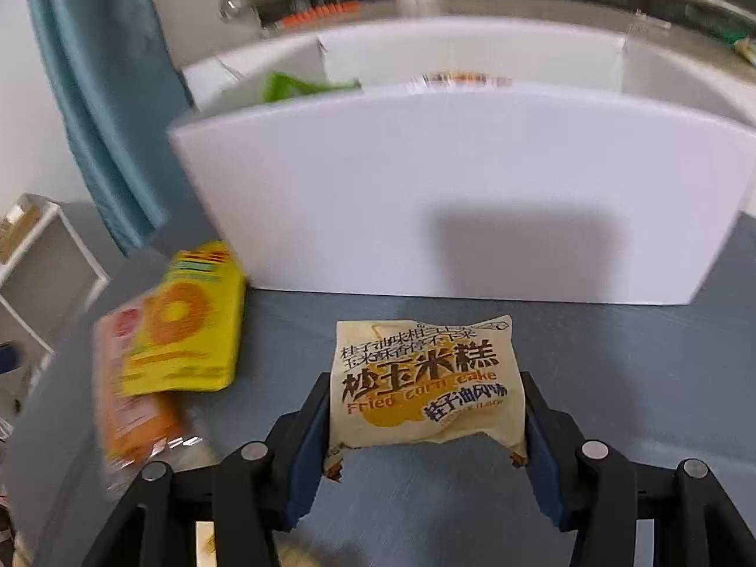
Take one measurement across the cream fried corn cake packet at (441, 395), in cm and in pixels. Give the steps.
Physical size ≈ 5.1 cm
Opposite edges: (330, 400), (524, 393)
Apparent size = √((524 − 330)² + (400 − 393)²) = 194 px
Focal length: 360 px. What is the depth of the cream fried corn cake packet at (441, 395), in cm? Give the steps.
Depth = focal length × physical size ÷ apparent size = 360 × 5.1 ÷ 194 = 9.5 cm
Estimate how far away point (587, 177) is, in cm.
13.1
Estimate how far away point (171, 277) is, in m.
0.196
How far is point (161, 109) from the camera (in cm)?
44.9
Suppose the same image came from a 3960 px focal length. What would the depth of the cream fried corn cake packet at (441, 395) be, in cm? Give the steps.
Depth = focal length × physical size ÷ apparent size = 3960 × 5.1 ÷ 194 = 104.1 cm
